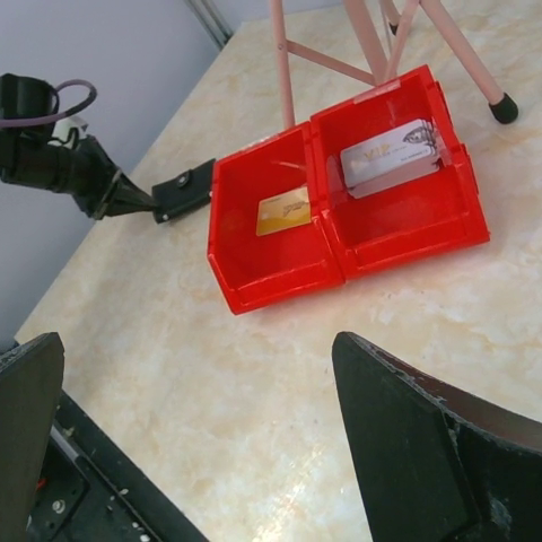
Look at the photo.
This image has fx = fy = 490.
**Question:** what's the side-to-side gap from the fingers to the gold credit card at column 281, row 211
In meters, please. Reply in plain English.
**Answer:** For the fingers to line up with the gold credit card at column 281, row 211, the hand should shift 0.088 meters to the right.

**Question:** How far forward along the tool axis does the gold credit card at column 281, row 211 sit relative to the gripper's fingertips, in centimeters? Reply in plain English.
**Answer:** Looking down the gripper's axis, the fingertips are behind the gold credit card at column 281, row 211 by 34.2 centimeters.

